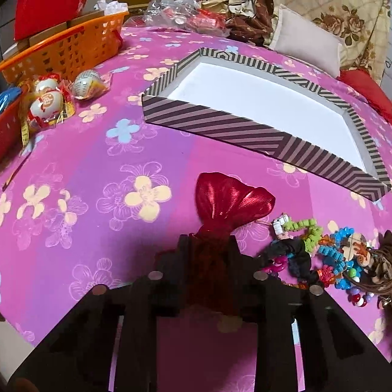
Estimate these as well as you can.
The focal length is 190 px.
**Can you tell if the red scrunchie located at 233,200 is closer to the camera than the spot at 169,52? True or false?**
True.

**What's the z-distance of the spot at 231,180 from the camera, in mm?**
Estimated at 134 millimetres.

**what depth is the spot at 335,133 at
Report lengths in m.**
About 0.233 metres from the camera.

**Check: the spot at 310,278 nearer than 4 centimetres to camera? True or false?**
False.

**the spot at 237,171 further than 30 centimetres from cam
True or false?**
False.

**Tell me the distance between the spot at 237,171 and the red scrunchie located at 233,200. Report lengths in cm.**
Looks like 5.2 centimetres.

